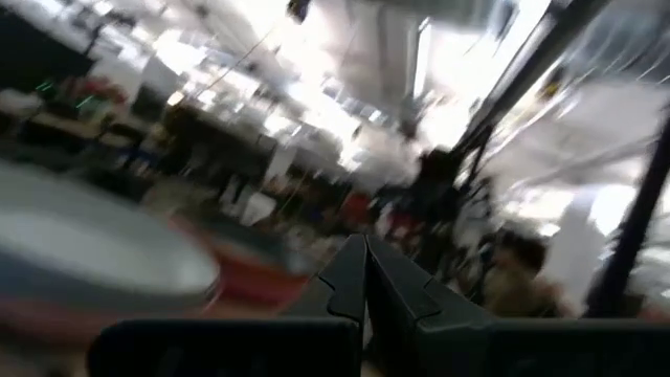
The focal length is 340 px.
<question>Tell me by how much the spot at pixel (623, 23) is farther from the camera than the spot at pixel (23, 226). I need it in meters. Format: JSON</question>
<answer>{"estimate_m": 1.71}</answer>
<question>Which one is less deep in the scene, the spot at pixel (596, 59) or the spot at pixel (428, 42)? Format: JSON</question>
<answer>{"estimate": "spot at pixel (596, 59)"}</answer>
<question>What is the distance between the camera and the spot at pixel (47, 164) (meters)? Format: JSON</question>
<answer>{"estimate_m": 3.04}</answer>
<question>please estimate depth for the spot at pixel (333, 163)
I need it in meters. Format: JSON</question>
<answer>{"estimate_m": 5.17}</answer>
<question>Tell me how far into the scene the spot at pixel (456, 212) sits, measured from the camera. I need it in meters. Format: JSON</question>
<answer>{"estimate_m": 0.56}</answer>
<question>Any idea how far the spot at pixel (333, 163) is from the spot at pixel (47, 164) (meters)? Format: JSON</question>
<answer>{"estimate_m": 3.34}</answer>
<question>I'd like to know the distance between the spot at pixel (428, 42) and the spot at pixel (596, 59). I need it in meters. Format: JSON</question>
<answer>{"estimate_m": 1.45}</answer>
